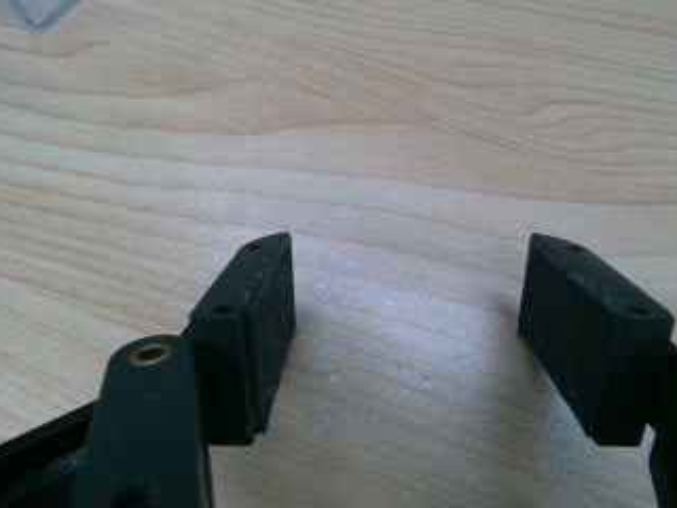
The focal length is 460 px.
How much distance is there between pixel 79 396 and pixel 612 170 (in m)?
0.15

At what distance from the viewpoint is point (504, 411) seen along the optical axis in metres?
0.10

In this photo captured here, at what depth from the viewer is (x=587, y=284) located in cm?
7.3

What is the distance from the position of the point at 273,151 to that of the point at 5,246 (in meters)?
0.07

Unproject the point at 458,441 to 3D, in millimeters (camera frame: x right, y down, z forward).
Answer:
(26, 41, 98)

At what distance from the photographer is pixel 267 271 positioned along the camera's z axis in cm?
8.0

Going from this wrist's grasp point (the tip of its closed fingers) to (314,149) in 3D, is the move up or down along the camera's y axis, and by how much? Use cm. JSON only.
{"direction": "up", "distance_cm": 3.7}

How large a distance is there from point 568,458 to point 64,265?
0.13 metres

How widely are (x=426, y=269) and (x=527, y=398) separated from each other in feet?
0.13

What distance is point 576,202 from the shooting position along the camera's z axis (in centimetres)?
12.4

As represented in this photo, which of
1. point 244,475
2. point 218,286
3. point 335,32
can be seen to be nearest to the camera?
point 218,286

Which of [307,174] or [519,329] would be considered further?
[307,174]

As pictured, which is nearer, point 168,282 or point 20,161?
point 168,282

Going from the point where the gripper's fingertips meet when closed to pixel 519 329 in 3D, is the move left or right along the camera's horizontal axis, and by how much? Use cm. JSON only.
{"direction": "right", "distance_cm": 2.7}

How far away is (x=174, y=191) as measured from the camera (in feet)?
0.43

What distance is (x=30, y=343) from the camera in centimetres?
11.4

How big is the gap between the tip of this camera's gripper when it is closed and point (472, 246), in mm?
22

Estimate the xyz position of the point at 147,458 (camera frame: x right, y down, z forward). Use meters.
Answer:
(-0.020, 0.021, 0.049)

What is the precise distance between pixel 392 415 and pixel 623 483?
1.97 inches

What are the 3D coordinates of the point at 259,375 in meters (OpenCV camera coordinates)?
(-0.012, 0.019, 0.072)

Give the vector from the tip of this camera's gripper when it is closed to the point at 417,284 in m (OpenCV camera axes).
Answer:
(0.003, 0.001, 0.004)

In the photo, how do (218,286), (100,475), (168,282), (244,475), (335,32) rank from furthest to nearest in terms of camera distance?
(335,32) → (168,282) → (244,475) → (218,286) → (100,475)

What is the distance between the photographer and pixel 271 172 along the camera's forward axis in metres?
0.13

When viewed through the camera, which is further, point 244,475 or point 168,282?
point 168,282

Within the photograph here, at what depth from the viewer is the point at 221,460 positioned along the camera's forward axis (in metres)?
0.10

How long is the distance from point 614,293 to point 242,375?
59 mm

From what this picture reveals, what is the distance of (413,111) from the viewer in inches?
5.61
